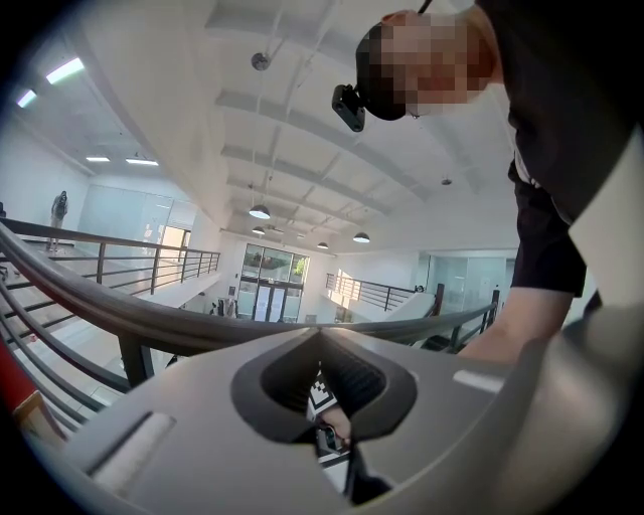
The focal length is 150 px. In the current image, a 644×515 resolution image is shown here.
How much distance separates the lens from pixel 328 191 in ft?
14.81

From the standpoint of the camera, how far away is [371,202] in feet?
15.07

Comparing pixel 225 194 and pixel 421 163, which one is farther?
pixel 225 194

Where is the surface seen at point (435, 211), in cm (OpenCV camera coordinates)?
(315.3, -128.8, 345.1)

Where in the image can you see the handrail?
[151,319]

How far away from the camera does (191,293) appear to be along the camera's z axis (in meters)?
3.32

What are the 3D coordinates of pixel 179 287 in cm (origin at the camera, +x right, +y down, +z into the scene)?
(-298.8, 60.3, 259.6)

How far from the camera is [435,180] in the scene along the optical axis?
290.9 centimetres

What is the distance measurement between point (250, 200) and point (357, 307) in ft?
19.44

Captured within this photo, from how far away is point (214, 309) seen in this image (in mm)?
6086

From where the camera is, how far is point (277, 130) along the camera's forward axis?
248.3 cm

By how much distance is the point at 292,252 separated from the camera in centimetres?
708.8

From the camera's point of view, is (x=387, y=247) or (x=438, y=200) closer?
(x=438, y=200)

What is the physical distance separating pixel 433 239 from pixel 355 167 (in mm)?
2754

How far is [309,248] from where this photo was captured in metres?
7.23

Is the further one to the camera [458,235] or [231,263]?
[231,263]

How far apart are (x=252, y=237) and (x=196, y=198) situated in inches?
141.18

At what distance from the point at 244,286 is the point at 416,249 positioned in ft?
22.63
